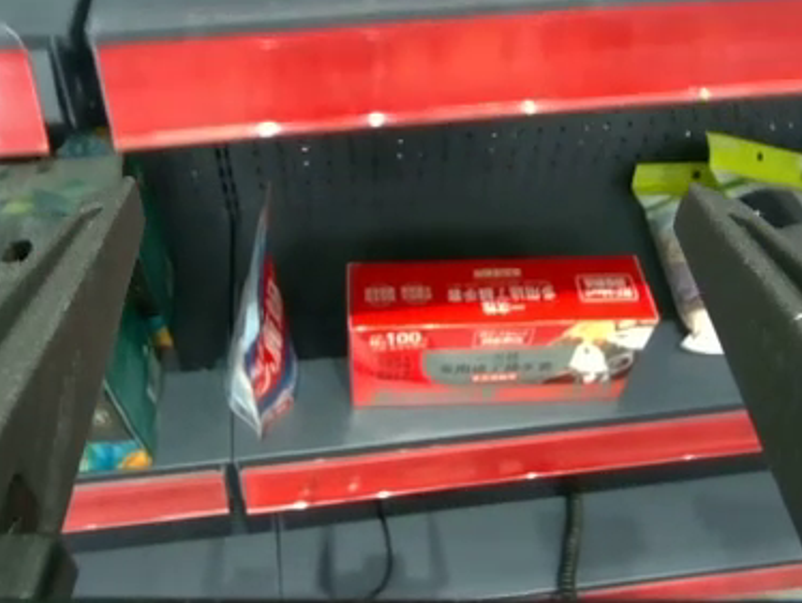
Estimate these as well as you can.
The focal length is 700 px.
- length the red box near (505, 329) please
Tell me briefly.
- 237mm end to end.
